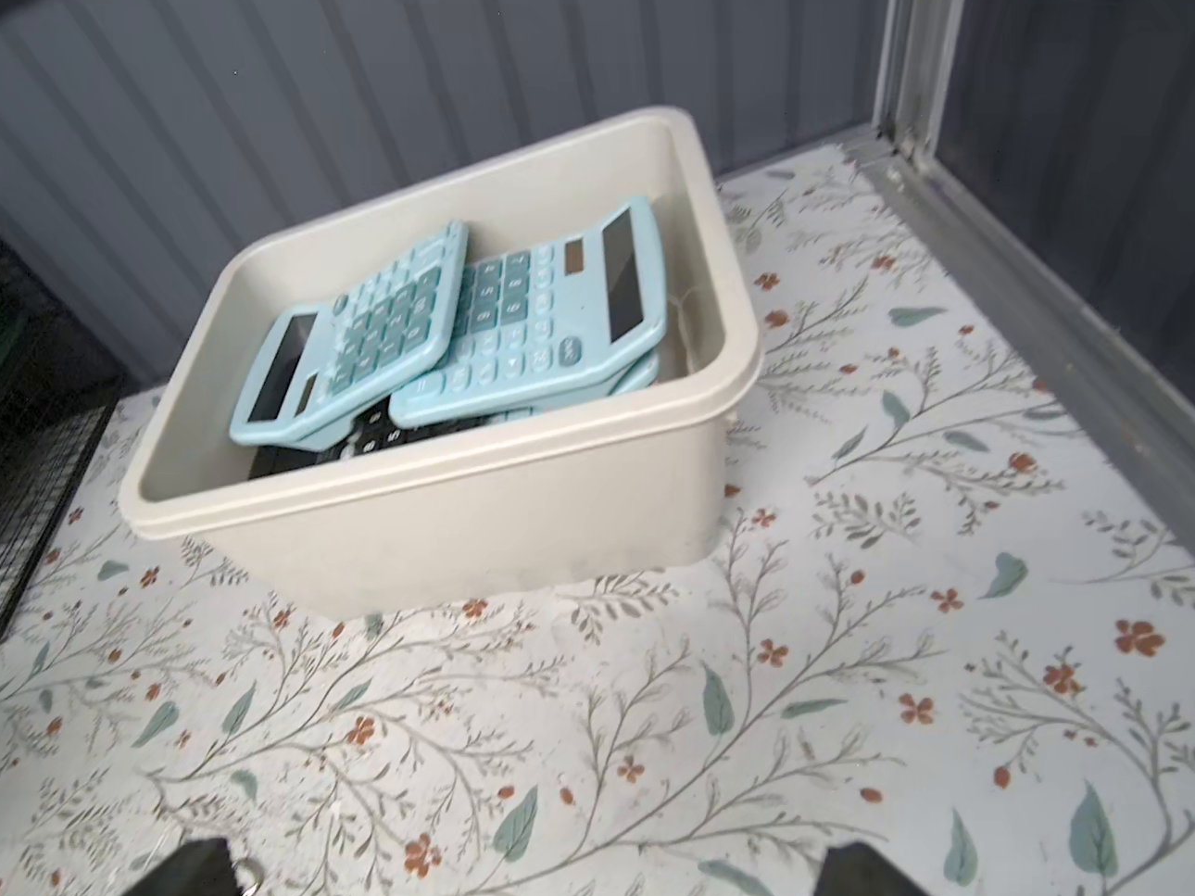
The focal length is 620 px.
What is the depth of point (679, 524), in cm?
30.6
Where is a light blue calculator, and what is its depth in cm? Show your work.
Position in the image: (560, 315)
Endpoints: (402, 386), (665, 280)
Span in pixels = √((665 - 402)² + (386 - 280)²) = 284 px
True span ≈ 13.6 cm
Depth = focal length × true span / span in pixels = 620 × 13.6 / 284 = 29.7 cm
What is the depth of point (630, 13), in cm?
47.3
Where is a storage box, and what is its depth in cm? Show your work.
Position in the image: (572, 493)
Endpoints: (120, 507), (751, 308)
Span in pixels = √((751 - 120)² + (507 - 308)²) = 662 px
True span ≈ 28.2 cm
Depth = focal length × true span / span in pixels = 620 × 28.2 / 662 = 26.4 cm
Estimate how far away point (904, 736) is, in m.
0.274
